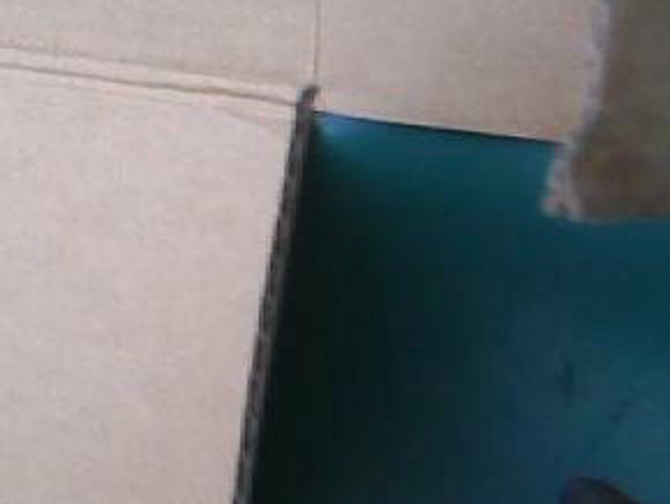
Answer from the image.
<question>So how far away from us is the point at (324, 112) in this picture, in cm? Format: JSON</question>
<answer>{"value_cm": 21.0}</answer>
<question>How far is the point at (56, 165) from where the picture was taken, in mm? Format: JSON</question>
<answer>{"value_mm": 230}</answer>
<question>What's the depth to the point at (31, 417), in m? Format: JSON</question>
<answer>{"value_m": 0.242}</answer>
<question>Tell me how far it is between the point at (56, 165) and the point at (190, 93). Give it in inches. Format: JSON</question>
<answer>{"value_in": 1.4}</answer>
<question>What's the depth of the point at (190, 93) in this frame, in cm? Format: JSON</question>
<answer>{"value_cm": 21.8}</answer>
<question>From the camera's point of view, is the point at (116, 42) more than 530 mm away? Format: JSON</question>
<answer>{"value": false}</answer>
